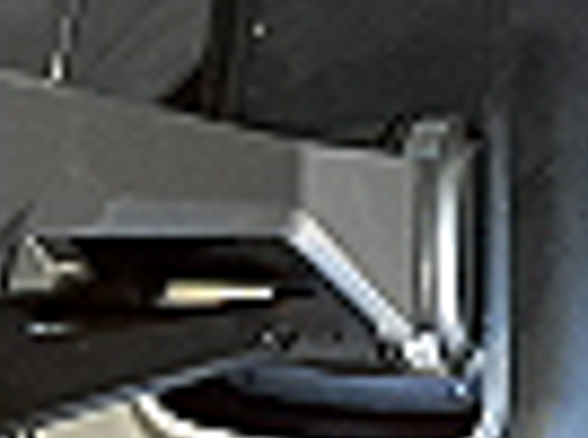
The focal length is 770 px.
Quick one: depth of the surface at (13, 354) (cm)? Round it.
The camera sees the surface at (13, 354) at a depth of 17 cm.

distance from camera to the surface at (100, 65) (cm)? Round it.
The camera sees the surface at (100, 65) at a depth of 53 cm.

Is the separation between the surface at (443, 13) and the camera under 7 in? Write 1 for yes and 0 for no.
0

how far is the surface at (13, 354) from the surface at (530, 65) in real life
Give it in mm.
The distance from the surface at (530, 65) to the surface at (13, 354) is 312 mm.

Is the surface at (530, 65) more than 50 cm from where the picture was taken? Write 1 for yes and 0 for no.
0

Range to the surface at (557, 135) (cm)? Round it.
Relative to the camera, the surface at (557, 135) sits at a depth of 38 cm.

